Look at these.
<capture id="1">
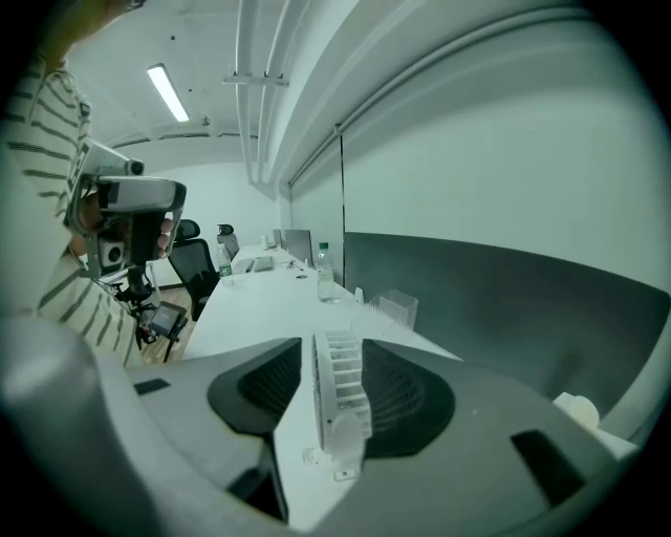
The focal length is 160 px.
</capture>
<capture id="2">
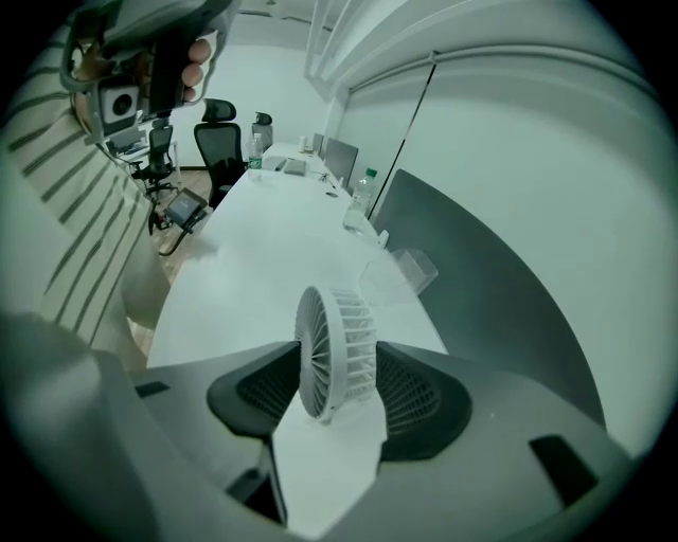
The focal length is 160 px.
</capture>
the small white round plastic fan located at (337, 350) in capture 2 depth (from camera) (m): 0.11
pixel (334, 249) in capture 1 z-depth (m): 1.33
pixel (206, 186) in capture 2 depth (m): 1.97
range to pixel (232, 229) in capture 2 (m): 0.41
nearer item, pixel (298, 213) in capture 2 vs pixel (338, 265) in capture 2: pixel (338, 265) in capture 2
